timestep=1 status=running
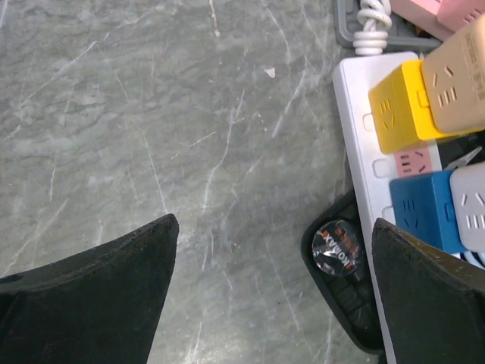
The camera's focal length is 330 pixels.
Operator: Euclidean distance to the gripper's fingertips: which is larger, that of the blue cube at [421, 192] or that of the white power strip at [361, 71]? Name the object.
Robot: white power strip
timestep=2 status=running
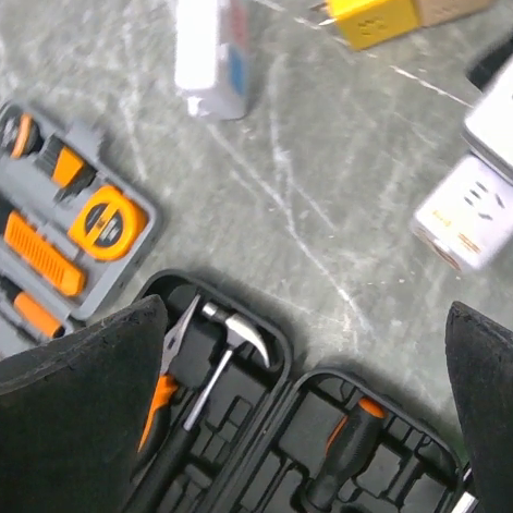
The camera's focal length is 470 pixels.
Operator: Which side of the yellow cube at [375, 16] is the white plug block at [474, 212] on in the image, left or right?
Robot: right
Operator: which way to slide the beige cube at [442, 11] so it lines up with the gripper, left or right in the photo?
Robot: left
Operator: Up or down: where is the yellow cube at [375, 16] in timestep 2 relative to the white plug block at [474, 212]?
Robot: up
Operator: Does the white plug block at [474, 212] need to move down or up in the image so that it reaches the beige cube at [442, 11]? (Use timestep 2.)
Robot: up
